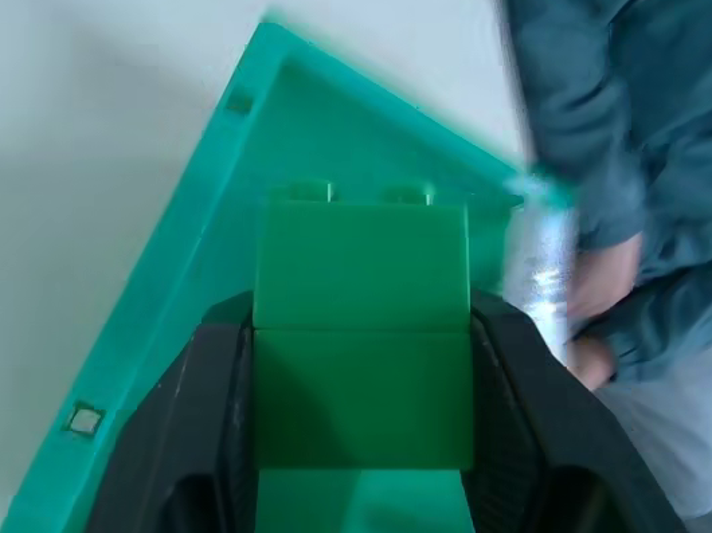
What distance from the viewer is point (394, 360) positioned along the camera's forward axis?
78 mm

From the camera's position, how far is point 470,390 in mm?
78

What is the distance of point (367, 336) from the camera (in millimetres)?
79

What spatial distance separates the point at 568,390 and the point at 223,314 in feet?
0.162

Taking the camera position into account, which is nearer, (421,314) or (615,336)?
(421,314)

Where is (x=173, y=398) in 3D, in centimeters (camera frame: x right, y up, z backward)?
(-2.2, -1.6, -6.2)

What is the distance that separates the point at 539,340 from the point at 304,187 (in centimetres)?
4.4

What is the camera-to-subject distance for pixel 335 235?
0.268ft

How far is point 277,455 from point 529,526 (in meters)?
0.034

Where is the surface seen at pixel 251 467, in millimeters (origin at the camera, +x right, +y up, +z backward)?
(-14, -28, -72)

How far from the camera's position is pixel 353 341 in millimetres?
78

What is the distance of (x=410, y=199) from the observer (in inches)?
3.52

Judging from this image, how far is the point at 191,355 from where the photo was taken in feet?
0.226

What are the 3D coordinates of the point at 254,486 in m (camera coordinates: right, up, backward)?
(-0.014, -0.031, -0.075)

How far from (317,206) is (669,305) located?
672 millimetres

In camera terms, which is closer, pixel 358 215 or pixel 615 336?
pixel 358 215

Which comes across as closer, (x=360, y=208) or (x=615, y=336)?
(x=360, y=208)

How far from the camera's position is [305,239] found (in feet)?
0.267

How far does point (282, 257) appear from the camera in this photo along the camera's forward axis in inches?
3.17

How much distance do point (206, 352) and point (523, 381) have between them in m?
0.040

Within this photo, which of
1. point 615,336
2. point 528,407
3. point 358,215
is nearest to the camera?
point 528,407

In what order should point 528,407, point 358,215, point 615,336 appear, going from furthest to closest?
point 615,336 > point 358,215 > point 528,407
